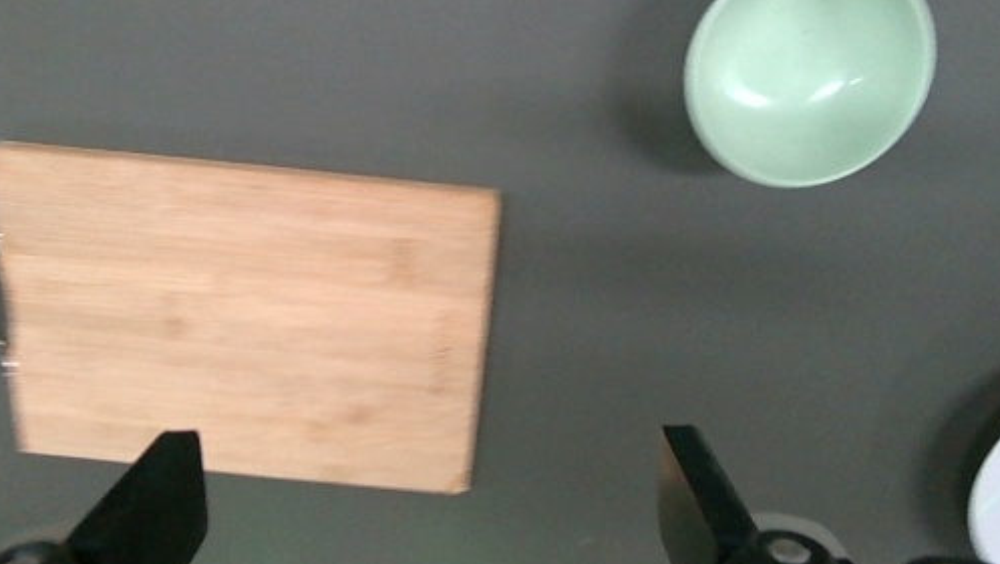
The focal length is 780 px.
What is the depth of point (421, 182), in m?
0.51
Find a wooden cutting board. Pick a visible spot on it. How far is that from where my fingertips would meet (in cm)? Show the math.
Where the fingertips would meet: pixel (433, 478), depth: about 16.4 cm
Wooden cutting board: pixel (290, 315), depth: about 53.1 cm
Ahead = object depth - fingertip depth = 53.1 - 16.4 = 36.7 cm
Right of the fingertips: about -12.1 cm
Down from the fingertips: about 2.7 cm
Total distance = sqrt(ahead^2 + right^2 + down^2) = sqrt(36.7^2 + (-12.1)^2 + 2.7^2) = 38.7 cm
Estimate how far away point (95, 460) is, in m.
0.59
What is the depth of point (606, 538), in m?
0.61
